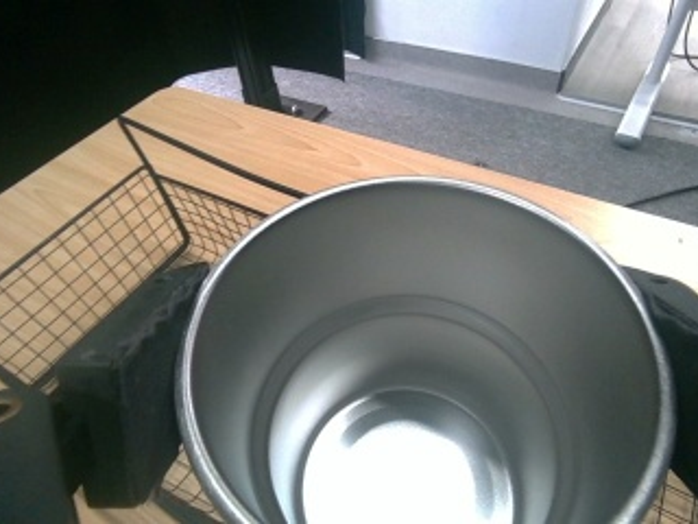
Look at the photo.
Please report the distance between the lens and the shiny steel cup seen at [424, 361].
Roughly 0.111 meters

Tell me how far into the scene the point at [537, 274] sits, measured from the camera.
Roughly 0.088 meters

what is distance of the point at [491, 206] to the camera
Roughly 0.087 meters

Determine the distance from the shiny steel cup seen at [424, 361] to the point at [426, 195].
Roughly 0.042 meters

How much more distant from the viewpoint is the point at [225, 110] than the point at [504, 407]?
Roughly 0.425 meters

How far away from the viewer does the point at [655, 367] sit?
Roughly 0.068 meters

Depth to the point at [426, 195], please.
Roughly 0.090 meters

